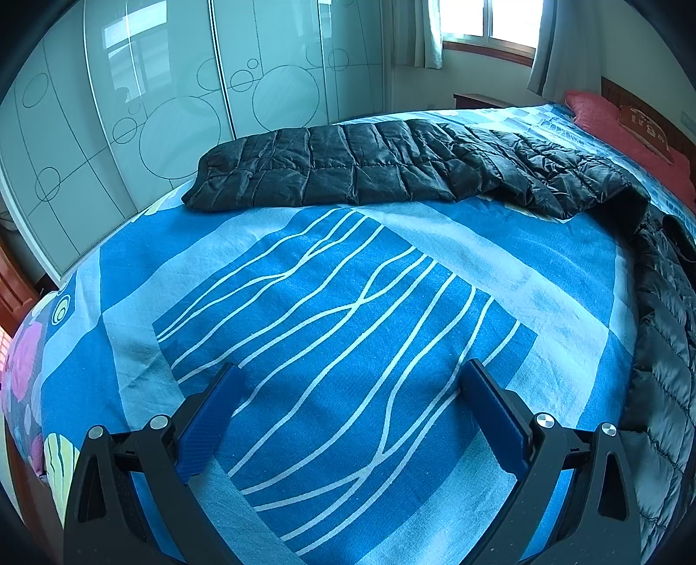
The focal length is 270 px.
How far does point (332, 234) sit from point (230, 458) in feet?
0.480

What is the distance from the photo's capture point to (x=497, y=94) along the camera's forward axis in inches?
48.07

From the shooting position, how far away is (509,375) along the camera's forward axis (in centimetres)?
10.0

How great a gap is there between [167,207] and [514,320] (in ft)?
1.072

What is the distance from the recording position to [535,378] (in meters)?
0.095

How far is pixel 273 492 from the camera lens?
77 millimetres

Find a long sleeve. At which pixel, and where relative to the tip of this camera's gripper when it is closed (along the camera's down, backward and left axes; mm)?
[348,167], offset (-141, -82, 3)

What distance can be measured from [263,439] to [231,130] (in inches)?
68.73

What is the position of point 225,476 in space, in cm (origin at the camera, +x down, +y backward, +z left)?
(7.5, -7.9, 5.1)

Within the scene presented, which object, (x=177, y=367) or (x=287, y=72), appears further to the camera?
(x=287, y=72)

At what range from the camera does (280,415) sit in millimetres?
99

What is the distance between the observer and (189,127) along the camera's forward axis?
1104 mm

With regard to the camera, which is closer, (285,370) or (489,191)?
(285,370)

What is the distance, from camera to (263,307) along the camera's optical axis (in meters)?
0.139

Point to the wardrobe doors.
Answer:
(152,108)

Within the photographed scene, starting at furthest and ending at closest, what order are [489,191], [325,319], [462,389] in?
[489,191] > [325,319] > [462,389]

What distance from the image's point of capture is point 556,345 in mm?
102

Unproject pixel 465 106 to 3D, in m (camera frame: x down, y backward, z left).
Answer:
(-1.117, -1.212, -0.689)

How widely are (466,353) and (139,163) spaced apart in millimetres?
1707
